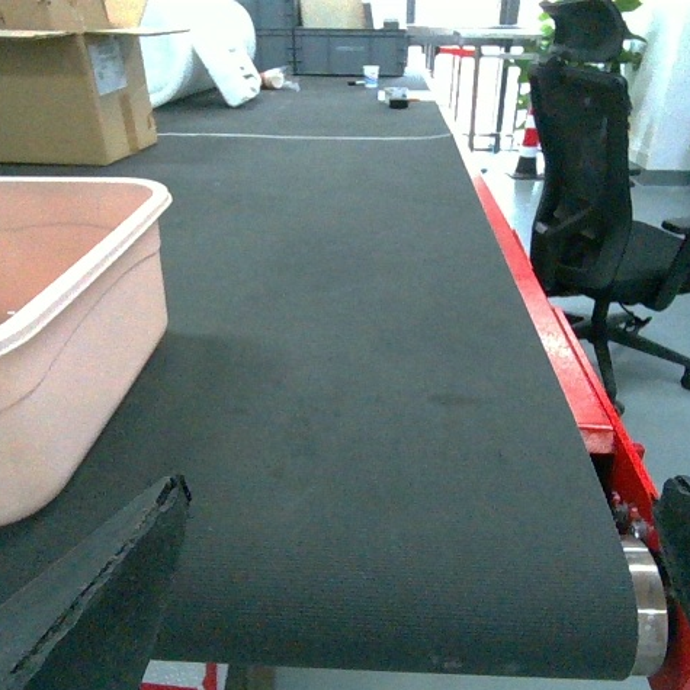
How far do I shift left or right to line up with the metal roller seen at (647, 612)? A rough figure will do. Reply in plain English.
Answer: 159 mm to the right or so.
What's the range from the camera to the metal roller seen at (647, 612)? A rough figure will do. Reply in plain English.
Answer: Roughly 352 mm from the viewpoint.
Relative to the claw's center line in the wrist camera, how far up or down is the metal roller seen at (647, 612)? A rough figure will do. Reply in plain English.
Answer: Just 239 mm down.
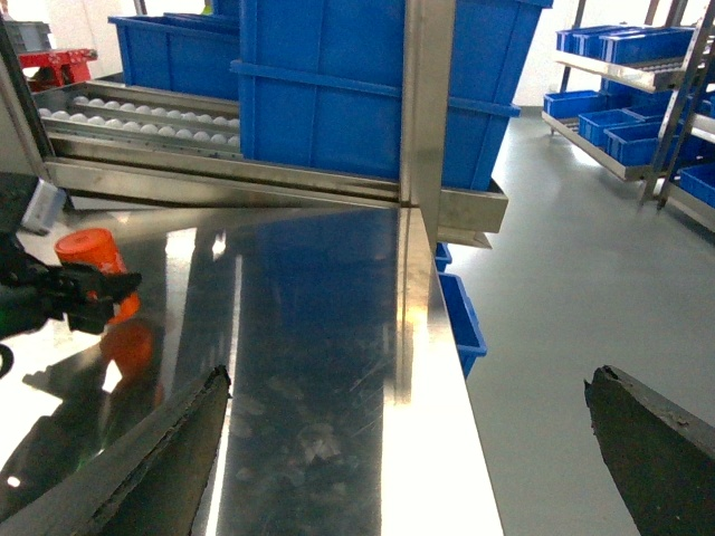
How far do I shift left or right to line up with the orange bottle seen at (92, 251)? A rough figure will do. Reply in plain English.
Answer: 262 mm to the left or so.
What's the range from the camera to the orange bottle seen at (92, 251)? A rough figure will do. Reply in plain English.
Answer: Roughly 403 mm from the viewpoint.
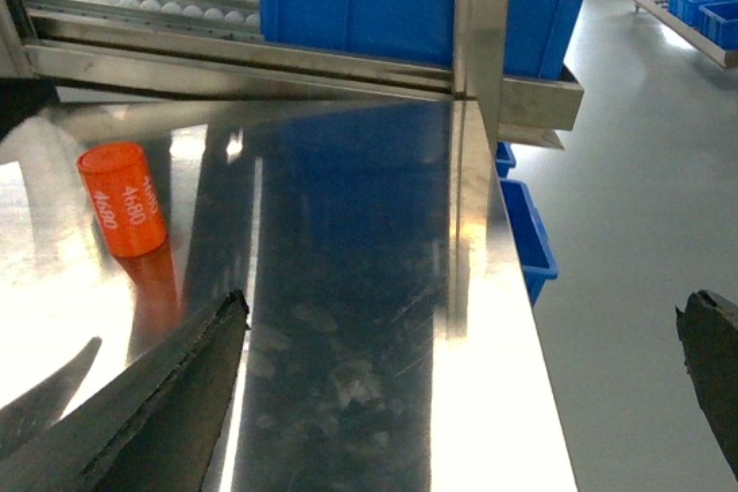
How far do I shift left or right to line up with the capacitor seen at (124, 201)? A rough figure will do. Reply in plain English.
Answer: 237 mm to the left or so.
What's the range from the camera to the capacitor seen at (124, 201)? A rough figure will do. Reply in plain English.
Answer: Roughly 417 mm from the viewpoint.
